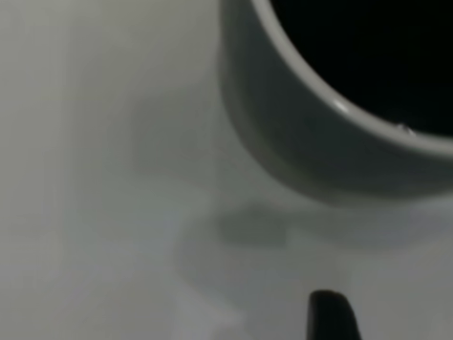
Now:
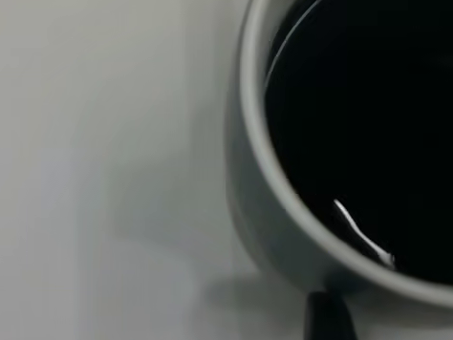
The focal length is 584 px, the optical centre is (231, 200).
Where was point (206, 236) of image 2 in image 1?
out of view
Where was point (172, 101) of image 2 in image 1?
out of view
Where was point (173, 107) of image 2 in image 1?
out of view
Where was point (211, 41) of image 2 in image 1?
out of view
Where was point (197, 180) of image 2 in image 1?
out of view
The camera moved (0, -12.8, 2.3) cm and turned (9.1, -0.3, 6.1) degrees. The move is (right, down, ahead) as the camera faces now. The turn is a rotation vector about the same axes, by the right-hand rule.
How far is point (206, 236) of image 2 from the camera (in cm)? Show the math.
Match in image 1: out of view, so can't triangulate
Estimated depth ≈ 18.8 cm
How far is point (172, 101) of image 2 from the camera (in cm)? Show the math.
Match in image 1: out of view, so can't triangulate
Estimated depth ≈ 19.7 cm
